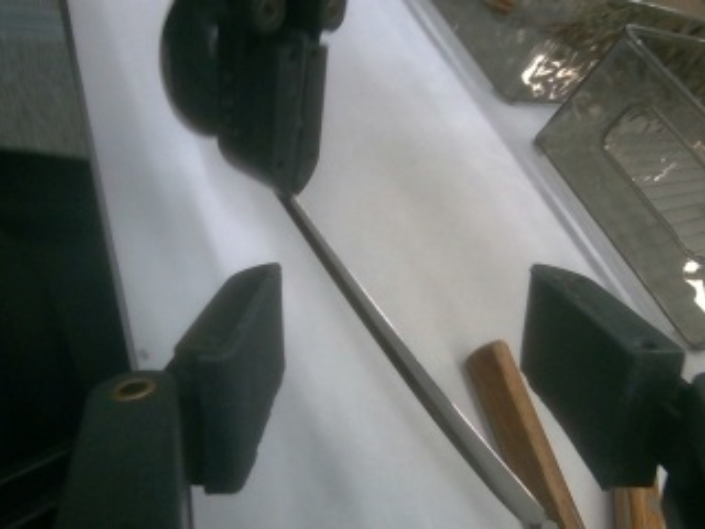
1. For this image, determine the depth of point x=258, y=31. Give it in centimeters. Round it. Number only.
11
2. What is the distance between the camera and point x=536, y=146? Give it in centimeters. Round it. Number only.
29
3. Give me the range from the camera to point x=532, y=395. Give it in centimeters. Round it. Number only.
18
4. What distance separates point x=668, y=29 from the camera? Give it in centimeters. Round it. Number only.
30
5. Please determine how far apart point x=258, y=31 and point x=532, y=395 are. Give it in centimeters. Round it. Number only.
16
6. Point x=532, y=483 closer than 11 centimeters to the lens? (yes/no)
no
